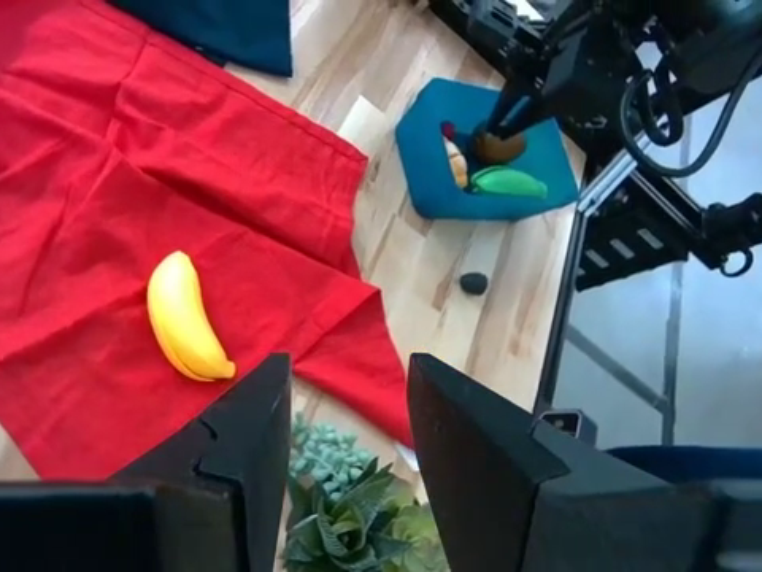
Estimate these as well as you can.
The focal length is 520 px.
(1) Where's the banana at 183,331 relative to the claw, left or right? Tell me briefly.
Solution: It's left for the banana at 183,331.
(2) How far away along the pointing direction is the red cloth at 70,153 from the gripper fingertips (cm)? Tell me briefly.
Solution: About 28.0 centimeters, forward only.
(3) Does reaching the red cloth mean moving the hand left or right? Tell me briefly.
Solution: left
(4) Compute the up-down displacement of the red cloth from the gripper's pointing axis in the gripper frame. (in cm) Tell me briefly.
Solution: Estimate: 2.3 centimeters up.
